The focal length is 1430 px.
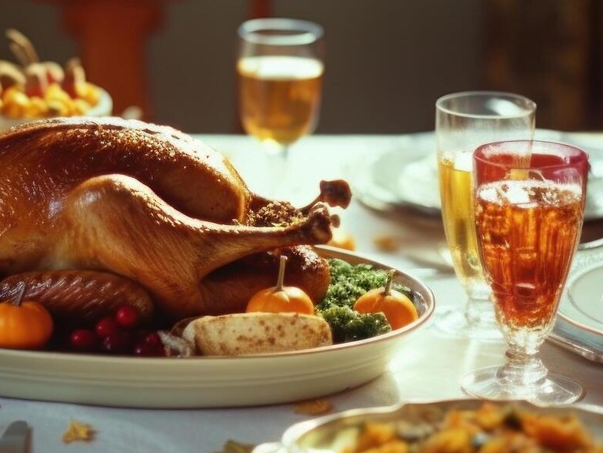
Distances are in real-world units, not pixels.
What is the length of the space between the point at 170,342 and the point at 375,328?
191mm

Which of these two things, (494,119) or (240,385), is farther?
(494,119)

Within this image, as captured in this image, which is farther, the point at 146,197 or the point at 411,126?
the point at 411,126

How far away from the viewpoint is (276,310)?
1.31m

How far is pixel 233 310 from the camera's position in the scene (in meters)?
1.35

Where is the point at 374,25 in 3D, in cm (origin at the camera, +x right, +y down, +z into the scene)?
(19, -54, 385)

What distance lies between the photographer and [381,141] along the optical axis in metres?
2.25

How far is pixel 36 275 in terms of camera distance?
1.32 metres

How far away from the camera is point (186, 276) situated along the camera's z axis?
1315 mm

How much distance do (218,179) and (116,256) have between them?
0.47ft

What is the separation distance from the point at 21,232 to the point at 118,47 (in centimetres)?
147

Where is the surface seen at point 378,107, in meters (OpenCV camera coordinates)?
(0.21, -0.32, 3.93)

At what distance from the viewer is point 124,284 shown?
131 cm

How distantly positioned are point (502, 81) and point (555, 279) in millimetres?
2395

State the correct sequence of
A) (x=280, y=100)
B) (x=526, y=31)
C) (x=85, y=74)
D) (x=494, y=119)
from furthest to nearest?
1. (x=526, y=31)
2. (x=85, y=74)
3. (x=280, y=100)
4. (x=494, y=119)

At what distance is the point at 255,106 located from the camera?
1.93m

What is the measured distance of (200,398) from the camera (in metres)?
1.25

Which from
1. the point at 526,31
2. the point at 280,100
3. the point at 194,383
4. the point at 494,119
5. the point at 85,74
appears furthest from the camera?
the point at 526,31

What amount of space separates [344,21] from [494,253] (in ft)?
8.57

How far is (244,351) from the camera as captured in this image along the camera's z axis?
1.24 metres

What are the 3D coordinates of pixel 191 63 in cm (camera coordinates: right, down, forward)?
(-30, -44, 383)

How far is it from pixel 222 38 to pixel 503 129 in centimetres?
236

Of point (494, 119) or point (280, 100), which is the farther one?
point (280, 100)
